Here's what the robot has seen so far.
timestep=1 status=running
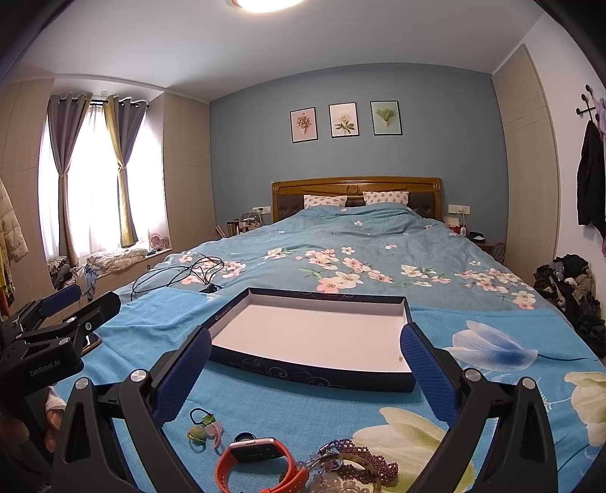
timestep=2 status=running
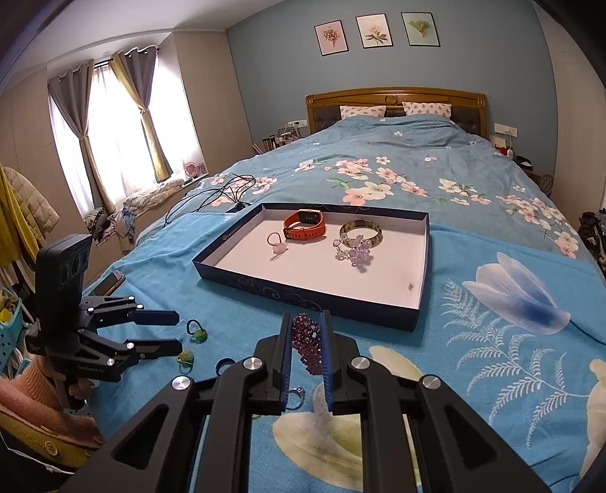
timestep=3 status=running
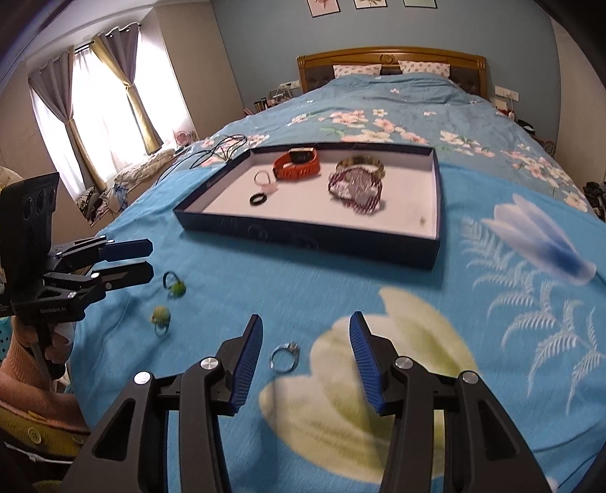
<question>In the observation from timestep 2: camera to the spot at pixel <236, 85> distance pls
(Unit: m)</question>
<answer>around 2.23 meters</answer>
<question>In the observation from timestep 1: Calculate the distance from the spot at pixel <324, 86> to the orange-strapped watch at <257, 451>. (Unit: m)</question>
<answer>around 2.83 meters</answer>
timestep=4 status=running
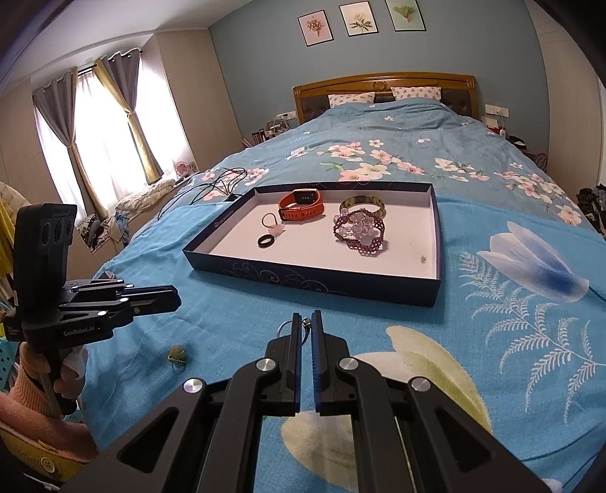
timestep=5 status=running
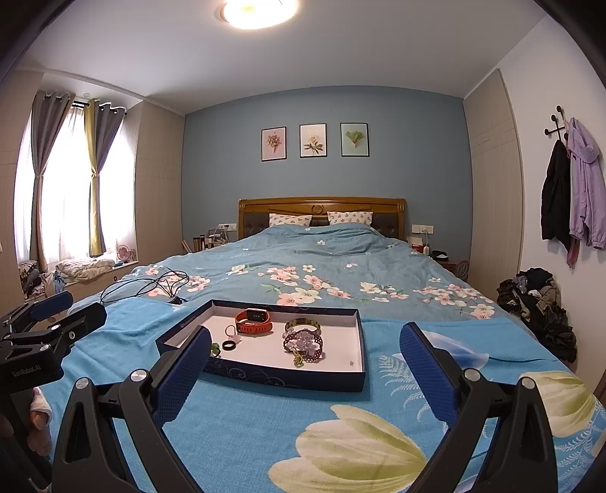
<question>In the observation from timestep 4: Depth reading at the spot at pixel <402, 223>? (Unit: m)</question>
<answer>around 0.27 meters</answer>
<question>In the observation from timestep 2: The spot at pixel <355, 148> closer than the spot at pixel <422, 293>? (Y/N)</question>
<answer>N</answer>
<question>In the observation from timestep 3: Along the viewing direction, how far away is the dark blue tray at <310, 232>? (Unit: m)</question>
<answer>around 0.18 meters</answer>
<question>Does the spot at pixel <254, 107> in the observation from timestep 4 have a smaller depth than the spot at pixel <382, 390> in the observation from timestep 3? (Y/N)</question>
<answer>N</answer>
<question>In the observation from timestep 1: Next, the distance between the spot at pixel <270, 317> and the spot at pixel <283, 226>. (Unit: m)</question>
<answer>around 1.47 meters</answer>
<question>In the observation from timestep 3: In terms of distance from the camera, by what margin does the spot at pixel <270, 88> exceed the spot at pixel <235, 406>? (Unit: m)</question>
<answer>around 2.06 meters</answer>
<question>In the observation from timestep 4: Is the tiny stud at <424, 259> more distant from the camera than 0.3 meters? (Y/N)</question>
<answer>N</answer>
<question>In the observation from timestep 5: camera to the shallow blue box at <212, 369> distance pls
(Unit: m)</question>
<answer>around 0.27 meters</answer>
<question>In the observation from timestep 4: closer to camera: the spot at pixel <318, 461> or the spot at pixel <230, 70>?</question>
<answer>the spot at pixel <318, 461></answer>
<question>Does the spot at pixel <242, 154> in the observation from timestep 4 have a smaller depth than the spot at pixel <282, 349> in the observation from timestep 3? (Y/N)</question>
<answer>N</answer>
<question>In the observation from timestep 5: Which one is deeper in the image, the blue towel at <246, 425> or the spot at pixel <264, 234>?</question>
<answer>the spot at pixel <264, 234></answer>
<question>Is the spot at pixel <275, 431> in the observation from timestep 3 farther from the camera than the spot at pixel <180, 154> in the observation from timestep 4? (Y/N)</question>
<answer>N</answer>
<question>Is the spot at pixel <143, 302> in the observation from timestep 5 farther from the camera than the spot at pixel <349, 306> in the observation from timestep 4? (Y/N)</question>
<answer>Y</answer>
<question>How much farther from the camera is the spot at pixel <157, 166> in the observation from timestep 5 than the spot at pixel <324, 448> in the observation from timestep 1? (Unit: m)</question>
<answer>2.06 meters</answer>
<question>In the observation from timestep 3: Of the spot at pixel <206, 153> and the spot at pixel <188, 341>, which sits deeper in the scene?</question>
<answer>the spot at pixel <206, 153></answer>
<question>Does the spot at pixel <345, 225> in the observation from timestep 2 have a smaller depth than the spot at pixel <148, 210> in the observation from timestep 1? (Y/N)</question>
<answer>Y</answer>
